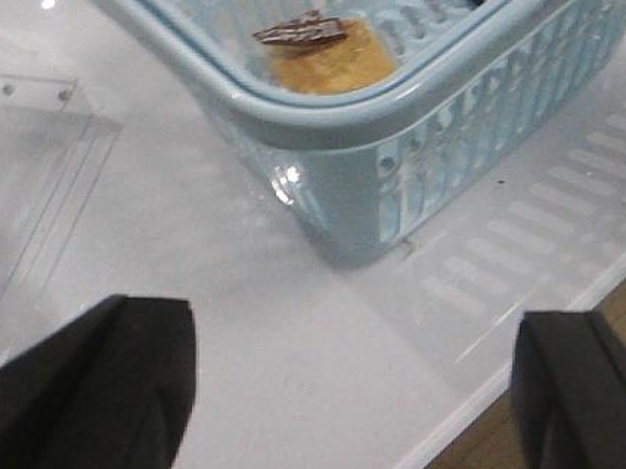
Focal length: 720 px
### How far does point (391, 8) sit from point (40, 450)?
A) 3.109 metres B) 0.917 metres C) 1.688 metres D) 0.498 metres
D

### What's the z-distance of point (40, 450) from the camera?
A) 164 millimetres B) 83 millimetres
B

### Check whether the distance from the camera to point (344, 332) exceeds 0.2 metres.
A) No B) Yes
B

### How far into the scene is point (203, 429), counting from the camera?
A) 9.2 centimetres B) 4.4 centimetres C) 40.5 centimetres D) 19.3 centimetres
C

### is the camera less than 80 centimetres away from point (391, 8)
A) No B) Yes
B

